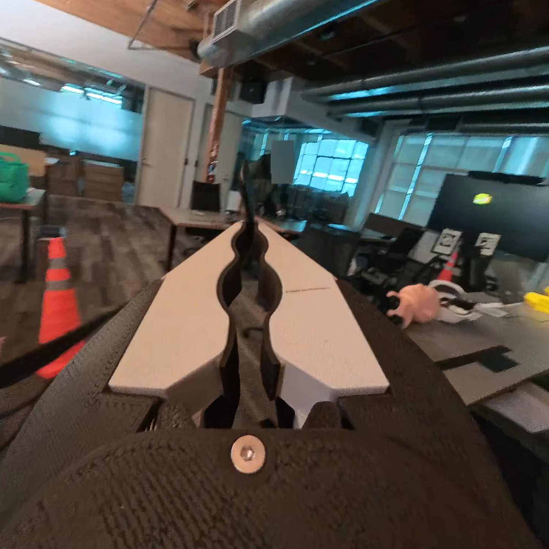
**I'd like the distance from the camera to the spot at (220, 0).**
3.30 metres.

**I'd like the distance from the camera to the spot at (73, 316).**
1.58 metres.

**I'd like the distance from the camera to the spot at (330, 387).**
0.07 metres.

**I'd like the distance from the camera to the spot at (20, 344).**
1.69 metres.

**I'd like the distance from the camera to the spot at (36, 387).**
1.46 metres.

